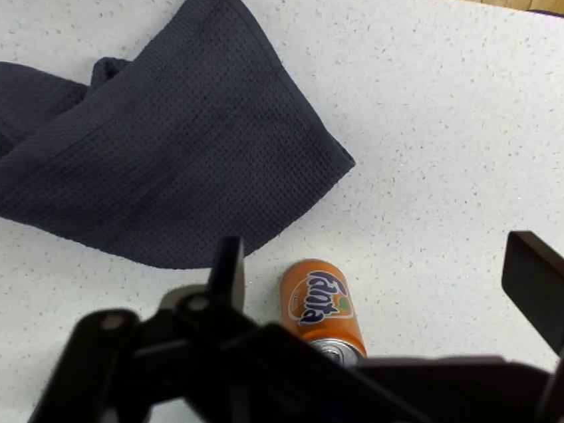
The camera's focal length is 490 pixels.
Q1. Can you estimate how far the crumpled dark grey cloth seen at (165, 144) is from the orange Fanta can seen at (318, 300)? In inches, please. Number only.
A1. 6.0

Q2. Can you estimate how far point (117, 261) is from point (442, 90)? In inches, please. Number only.
A2. 11.3

Q3. Can you estimate how far point (321, 75) is from point (125, 16)? In inches, please. Number only.
A3. 5.5

Q4. Can you estimate how far point (303, 140) is from point (199, 247)? In inches, please. Number only.
A4. 4.2

Q5. What's the distance to the crumpled dark grey cloth seen at (165, 144) from the camera position? In inches, please. Number only.
A5. 12.5

Q6. The orange Fanta can seen at (318, 300) closer than 7 inches to the lens?
A6. No.

Q7. Is point (303, 140) in excess of 30 inches from the lens?
A7. No.

